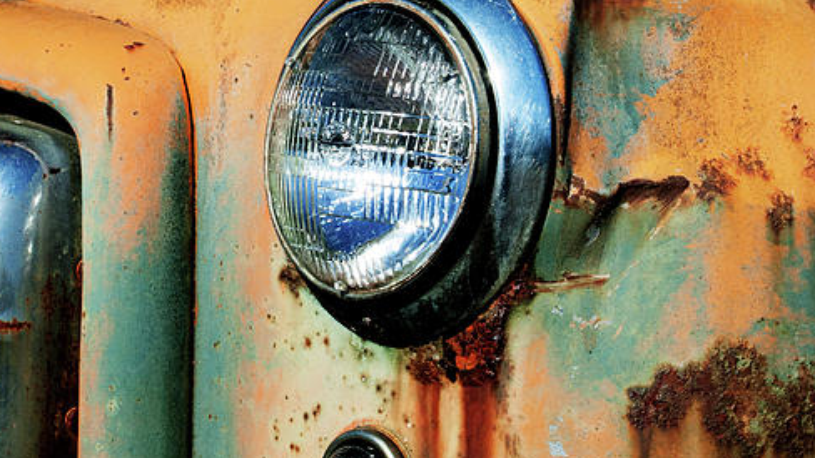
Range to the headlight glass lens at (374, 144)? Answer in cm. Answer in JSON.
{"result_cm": 129.3}

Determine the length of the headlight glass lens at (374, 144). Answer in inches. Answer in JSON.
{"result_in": 6.7}

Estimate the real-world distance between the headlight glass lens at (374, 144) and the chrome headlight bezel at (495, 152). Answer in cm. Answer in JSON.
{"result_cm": 7.5}

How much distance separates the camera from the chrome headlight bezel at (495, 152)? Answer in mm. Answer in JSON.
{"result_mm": 1254}

